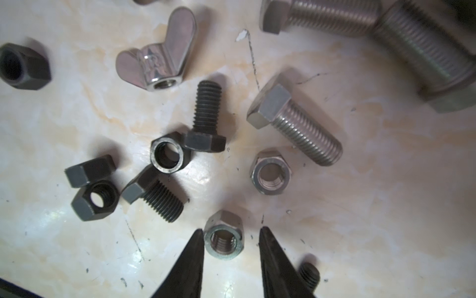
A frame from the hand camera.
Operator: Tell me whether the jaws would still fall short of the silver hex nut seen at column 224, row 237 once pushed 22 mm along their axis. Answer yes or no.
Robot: no
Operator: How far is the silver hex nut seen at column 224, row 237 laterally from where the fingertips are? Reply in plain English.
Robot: Centering the tool tip on the silver hex nut seen at column 224, row 237 calls for a sideways translation of 6 mm to the left.
